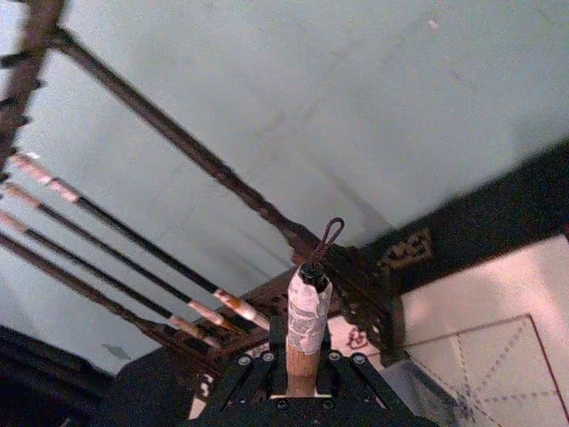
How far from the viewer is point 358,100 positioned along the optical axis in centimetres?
31.3

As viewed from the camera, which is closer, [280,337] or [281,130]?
[280,337]

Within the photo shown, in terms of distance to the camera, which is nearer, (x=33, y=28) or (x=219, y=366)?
(x=33, y=28)

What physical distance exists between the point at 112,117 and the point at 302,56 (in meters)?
0.219

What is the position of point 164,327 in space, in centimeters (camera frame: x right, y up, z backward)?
(-13.7, -13.3, -40.7)

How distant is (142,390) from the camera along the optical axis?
685 millimetres

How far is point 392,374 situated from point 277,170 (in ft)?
0.773

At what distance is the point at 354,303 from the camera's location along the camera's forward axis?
0.908 feet

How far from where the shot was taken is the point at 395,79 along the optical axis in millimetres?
296

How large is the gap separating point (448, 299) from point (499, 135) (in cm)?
15.3

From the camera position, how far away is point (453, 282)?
29.3 cm

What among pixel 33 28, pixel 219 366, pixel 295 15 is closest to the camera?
pixel 33 28

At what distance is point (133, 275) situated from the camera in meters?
0.586

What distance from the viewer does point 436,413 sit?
0.204 m

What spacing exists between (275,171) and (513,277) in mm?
239

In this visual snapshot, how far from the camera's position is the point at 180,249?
0.517m

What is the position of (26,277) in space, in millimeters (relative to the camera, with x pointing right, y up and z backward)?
(-492, -121, -665)
